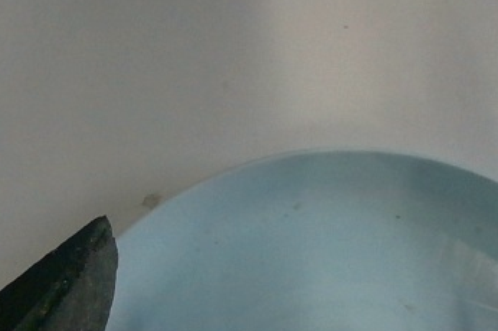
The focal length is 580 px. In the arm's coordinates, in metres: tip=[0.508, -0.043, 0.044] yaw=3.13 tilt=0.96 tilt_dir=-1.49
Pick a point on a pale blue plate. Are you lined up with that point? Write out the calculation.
Pale blue plate: pixel (336, 292)
Going straight down, the gripper lands at: (364, 288)
Error right in the image ≈ -0.008 m
Error up in the image ≈ -0.001 m
Image right, in the arm's axes = (cos(yaw), sin(yaw)) = (cos(3.13), sin(3.13)) = (-1.000, 0.012)
Image up, in the arm's axes = (-sin(yaw), cos(yaw)) = (-0.012, -1.000)
Move = error right · image right + error up · image up = -0.008 · (-1.000, 0.012) + (-0.001) · (-0.012, -1.000) = (0.008, 0.001) m
New position = tip + move = (0.508, -0.043) + (0.008, 0.001) = (0.516, -0.042) m
Length of the move = √(0.008² + 0.001²) = 0.008 m
Lined up (within 0.02 m)? 0.008 < 0.02, so yes
